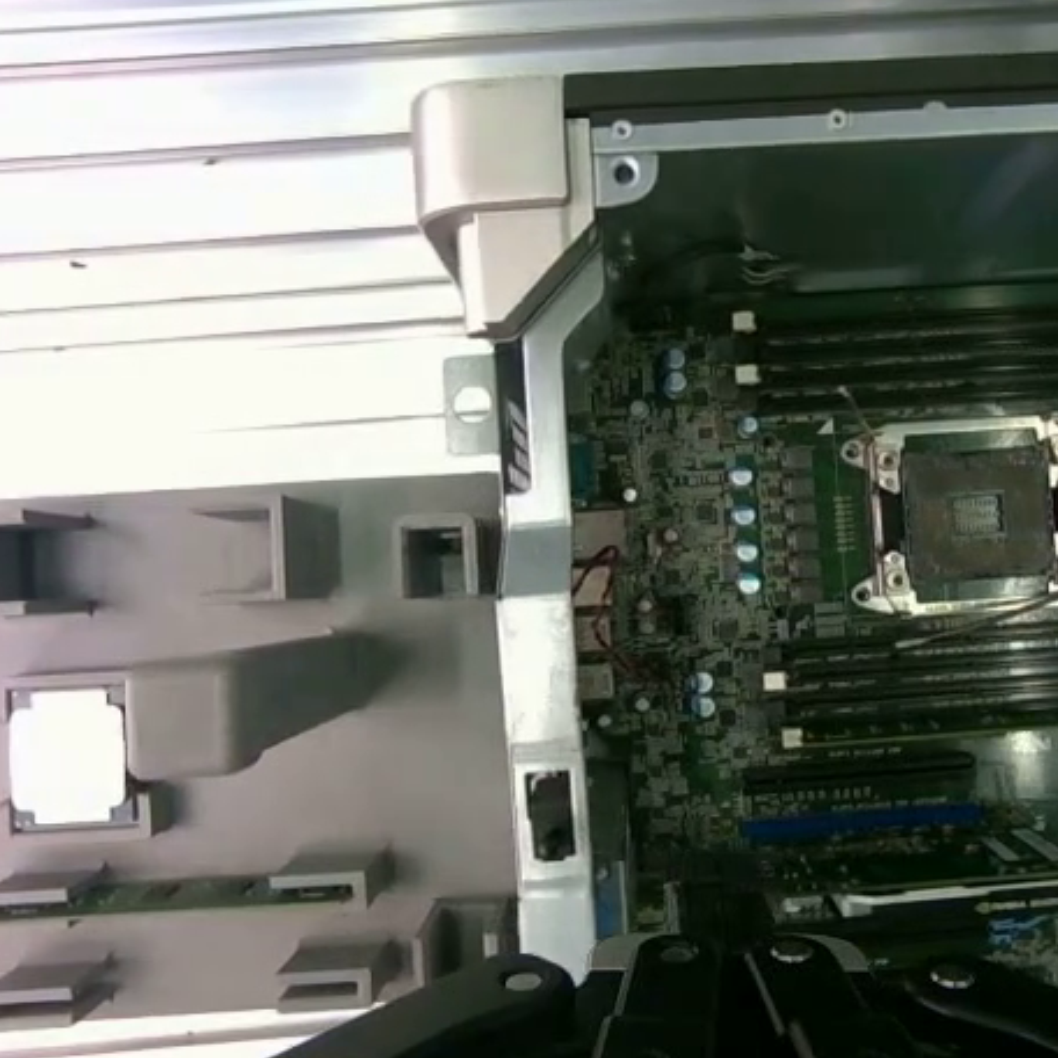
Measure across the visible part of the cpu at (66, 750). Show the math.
Real size: about 5.2 cm
Edge pixels: (64, 691), (70, 828)
Apparent size = sqrt((70 - 64)^2 + (828 - 691)^2) = 137 px
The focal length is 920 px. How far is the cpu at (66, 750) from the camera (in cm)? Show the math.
Depth = focal length * real size / apparent size = 920 * 5.2 / 137 = 34.9 cm
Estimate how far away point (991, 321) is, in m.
0.36
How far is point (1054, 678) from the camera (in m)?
0.36
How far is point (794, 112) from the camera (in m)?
0.21
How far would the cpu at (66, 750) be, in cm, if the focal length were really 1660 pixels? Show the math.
Depth = focal length * real size / apparent size = 1660 * 5.2 / 137 = 63.0 cm
